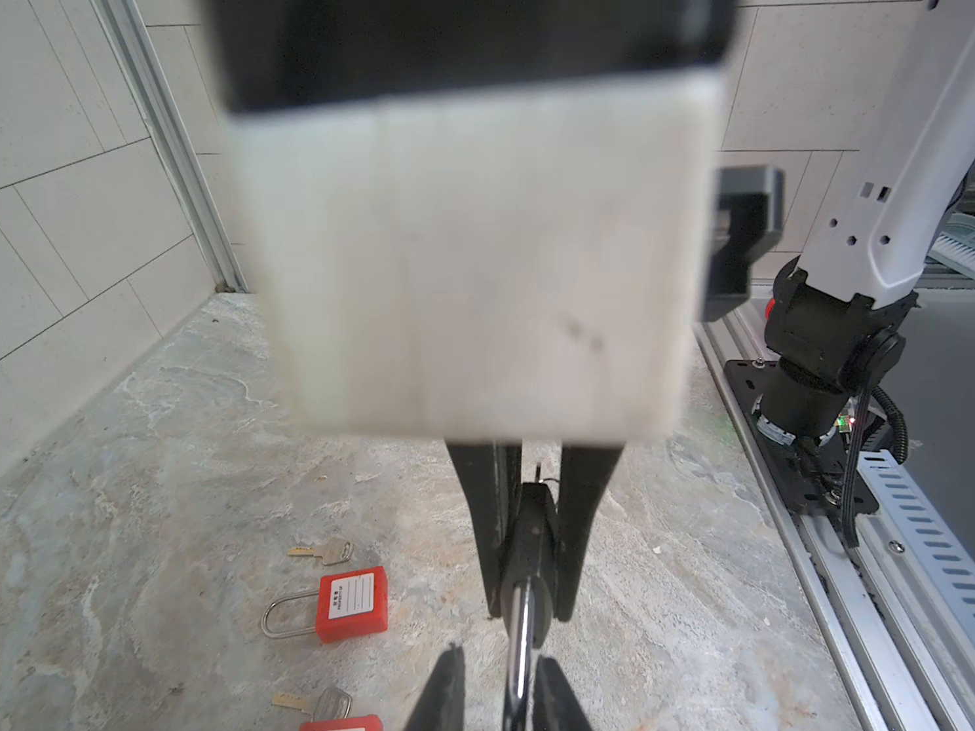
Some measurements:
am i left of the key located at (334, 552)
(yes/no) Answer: No
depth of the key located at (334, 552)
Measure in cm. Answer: 36.1 cm
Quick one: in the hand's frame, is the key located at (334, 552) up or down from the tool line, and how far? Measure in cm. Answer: Down by 16.7 cm
